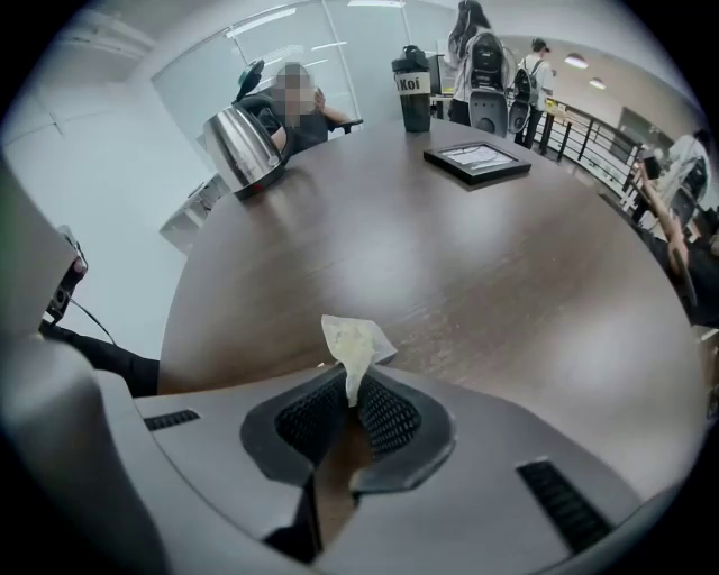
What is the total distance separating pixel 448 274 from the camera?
0.130 m

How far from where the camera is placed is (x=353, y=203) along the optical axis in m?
0.213

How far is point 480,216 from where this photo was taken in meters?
0.154

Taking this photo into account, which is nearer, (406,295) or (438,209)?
(406,295)

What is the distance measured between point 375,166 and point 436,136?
0.212 metres

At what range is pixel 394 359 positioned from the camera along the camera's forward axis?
0.108 m

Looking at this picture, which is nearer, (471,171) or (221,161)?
(471,171)

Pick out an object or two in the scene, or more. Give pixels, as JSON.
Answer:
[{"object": "pale tea bag", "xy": [354, 344]}]

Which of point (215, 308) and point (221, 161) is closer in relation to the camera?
point (215, 308)

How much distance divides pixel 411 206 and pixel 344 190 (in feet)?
0.366

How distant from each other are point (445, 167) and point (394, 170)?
0.079 meters

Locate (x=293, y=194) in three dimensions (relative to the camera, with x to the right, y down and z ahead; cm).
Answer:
(-11.3, -16.0, 27.9)

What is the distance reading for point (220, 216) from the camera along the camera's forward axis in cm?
35.3

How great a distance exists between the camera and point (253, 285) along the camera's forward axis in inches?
7.02

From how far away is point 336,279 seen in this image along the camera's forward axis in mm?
155

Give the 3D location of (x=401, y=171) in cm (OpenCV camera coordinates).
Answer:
(7.2, -17.6, 23.5)

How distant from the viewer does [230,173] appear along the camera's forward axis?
30.6cm

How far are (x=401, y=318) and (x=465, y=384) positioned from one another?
6.3 centimetres
